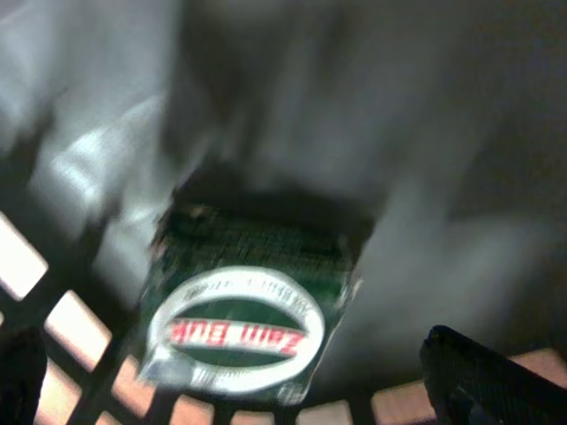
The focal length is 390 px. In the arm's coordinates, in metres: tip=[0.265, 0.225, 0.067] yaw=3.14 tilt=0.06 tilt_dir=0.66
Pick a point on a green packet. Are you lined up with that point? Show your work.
Green packet: pixel (254, 281)
Where the gripper would land: (229, 297)
Offset right in the image ~ 0.007 m
Offset up in the image ~ 0.006 m
Image right, in the arm's axes = (cos(yaw), sin(yaw)) = (cos(3.14), sin(3.14)) = (-1.000, 0.002)
Image up, in the arm's axes = (-sin(yaw), cos(yaw)) = (-0.002, -1.000)
Move = offset right * image right + offset up * image up = 0.007 * (-1.000, 0.002) + 0.006 * (-0.002, -1.000) = (-0.007, -0.006) m
New position = tip + move = (0.265, 0.225) + (-0.007, -0.006) = (0.258, 0.219) m
Distance to move = sqrt((-0.007)**2 + (-0.006)**2) = 0.009 m
Lined up (within 0.02 m)? 0.009 < 0.02, so yes
